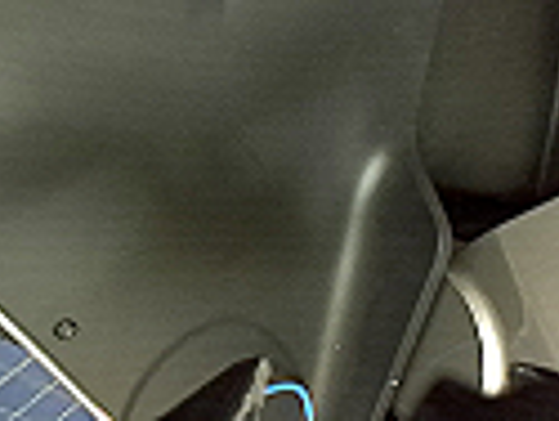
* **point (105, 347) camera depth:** 18.6 cm
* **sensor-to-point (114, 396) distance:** 19.5 cm
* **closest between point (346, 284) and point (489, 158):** Point (346, 284)
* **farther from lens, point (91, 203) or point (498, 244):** Point (498, 244)
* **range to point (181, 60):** 16.7 cm
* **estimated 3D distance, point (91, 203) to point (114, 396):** 9.6 cm
